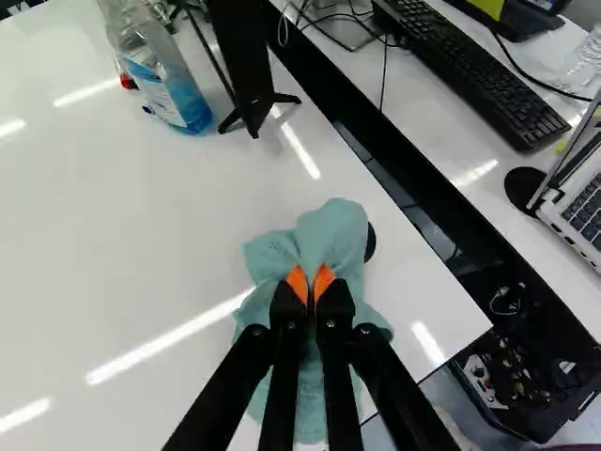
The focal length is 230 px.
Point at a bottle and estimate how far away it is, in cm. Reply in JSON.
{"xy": [145, 46], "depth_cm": 26.7}
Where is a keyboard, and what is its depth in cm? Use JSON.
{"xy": [520, 116], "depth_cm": 34.3}
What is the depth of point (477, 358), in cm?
80.8
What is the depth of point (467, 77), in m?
0.372
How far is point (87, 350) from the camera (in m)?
0.254
